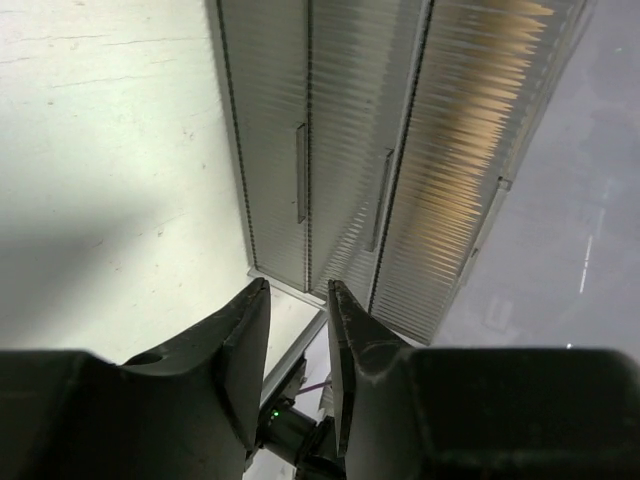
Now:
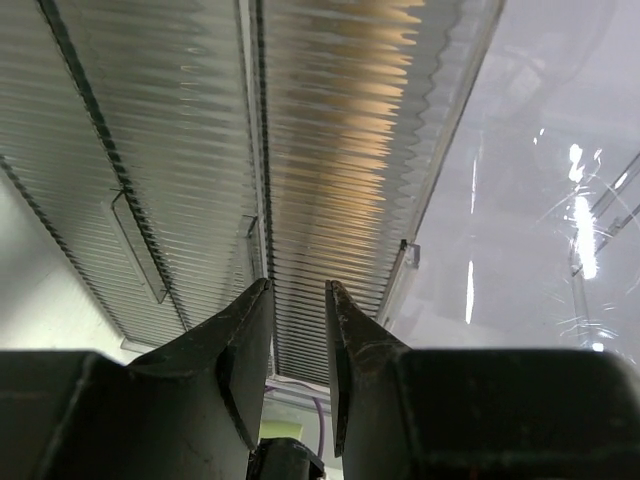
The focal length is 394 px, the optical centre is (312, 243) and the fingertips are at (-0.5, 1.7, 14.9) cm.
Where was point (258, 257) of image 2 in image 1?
[386, 184]
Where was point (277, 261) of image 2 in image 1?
[398, 198]
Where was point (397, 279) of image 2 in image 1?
[490, 209]
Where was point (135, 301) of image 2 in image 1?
[277, 223]
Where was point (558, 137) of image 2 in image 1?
out of view
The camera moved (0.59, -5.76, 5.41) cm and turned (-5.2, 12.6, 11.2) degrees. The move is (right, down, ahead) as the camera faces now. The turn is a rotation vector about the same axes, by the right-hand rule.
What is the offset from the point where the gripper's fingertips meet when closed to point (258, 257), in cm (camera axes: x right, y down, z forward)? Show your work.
In image 1: (386, 184)
Lens distortion: small
Corrected for the turn = (386, 184) rotated by (5.2, -12.6, -11.2) degrees = (283, 143)
Shift in y = 143 - 257 = -114 px
Pixels from centre = 143 - 243 = -100 px
Depth = (focal length * move down - pixels from centre * move ahead) / shift = (394 * (-5.76) - (-100) * 5.41) / (-114) = (-2269.44 - (-541)) / (-114) = -1728.44 / (-114) = 15.2 cm
Right of the camera = (x - centre x) * depth / focal length = (258 - 312) * 15.2 / 394 = -2.1 cm
Down from the camera = (y - centre y) * depth / focal length = (257 - 243) * 15.2 / 394 = 0.5 cm
From the fingertips = (right, down, depth) - fingertips = (-2.1, 0.5, 15.2) - (-0.5, 1.7, 14.9) = (-1.6, -1.2, 0.3) cm
Would the fingertips close on that exact spot? maybe
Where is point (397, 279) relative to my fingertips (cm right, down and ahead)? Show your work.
In image 1: (490, 209)
Lens distortion: small
Corrected for the turn = (490, 209) rotated by (5.2, -12.6, -11.2) degrees = (383, 152)
Shift in y = 152 - 279 = -127 px
Pixels from centre = 152 - 243 = -91 px
Depth = (focal length * move down - pixels from centre * move ahead) / shift = (394 * (-5.76) - (-91) * 5.41) / (-127) = (-2269.44 - (-492.31)) / (-127) = -1777.13 / (-127) = 14.0 cm
Right of the camera = (x - centre x) * depth / focal length = (397 - 312) * 14.0 / 394 = 3.0 cm
Down from the camera = (y - centre y) * depth / focal length = (279 - 243) * 14.0 / 394 = 1.3 cm
From the fingertips = (right, down, depth) - fingertips = (3.0, 1.3, 14.0) - (-0.5, 1.7, 14.9) = (3.5, -0.4, -0.9) cm
Would the fingertips close on that exact spot? maybe
